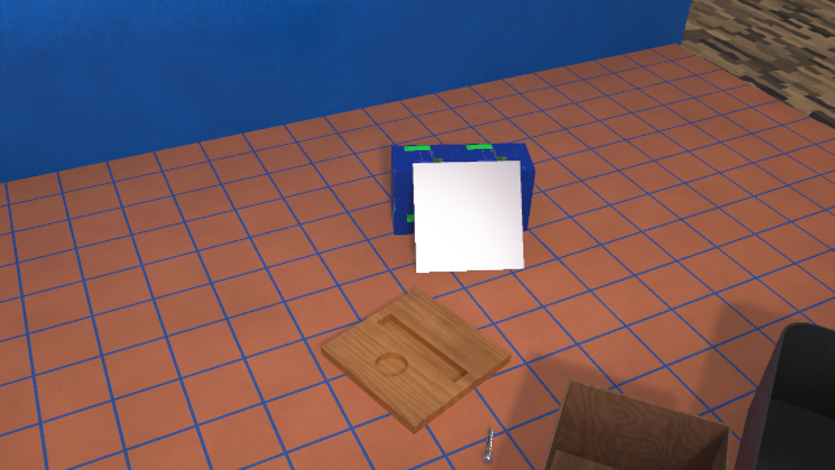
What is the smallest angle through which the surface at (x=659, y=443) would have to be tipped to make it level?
90 deg
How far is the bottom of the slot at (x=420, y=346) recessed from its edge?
0.8 centimetres
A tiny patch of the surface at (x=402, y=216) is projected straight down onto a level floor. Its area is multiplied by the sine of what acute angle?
0 deg
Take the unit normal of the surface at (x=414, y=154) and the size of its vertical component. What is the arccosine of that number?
0 deg
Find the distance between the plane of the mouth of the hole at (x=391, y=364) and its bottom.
0.7 centimetres
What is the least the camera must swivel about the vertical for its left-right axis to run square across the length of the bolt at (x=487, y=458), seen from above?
9 deg
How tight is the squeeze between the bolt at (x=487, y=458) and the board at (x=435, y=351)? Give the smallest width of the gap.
3.6 centimetres
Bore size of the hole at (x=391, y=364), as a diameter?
2.6 centimetres
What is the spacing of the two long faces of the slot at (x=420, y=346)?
1.6 centimetres
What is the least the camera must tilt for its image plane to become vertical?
37 deg
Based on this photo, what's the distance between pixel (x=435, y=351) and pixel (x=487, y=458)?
11.1 centimetres
